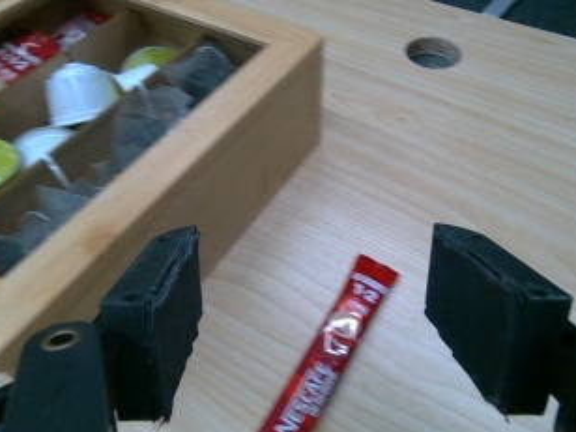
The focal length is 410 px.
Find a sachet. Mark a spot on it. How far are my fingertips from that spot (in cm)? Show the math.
Where the fingertips would meet: pixel (313, 248), depth ≈ 11.2 cm
Sachet: pixel (326, 361), depth ≈ 20.8 cm
Forward = object depth - fingertip depth = 20.8 - 11.2 = 9.6 cm
Right of the fingertips ≈ 1.4 cm
Down from the fingertips ≈ 6.4 cm
Total distance = sqrt(forward^2 + right^2 + down^2) = sqrt(9.6^2 + 1.4^2 + 6.4^2) = 11.6 cm
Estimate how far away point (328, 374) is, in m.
0.204
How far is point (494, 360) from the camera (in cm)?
7.3
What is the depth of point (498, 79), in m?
0.343
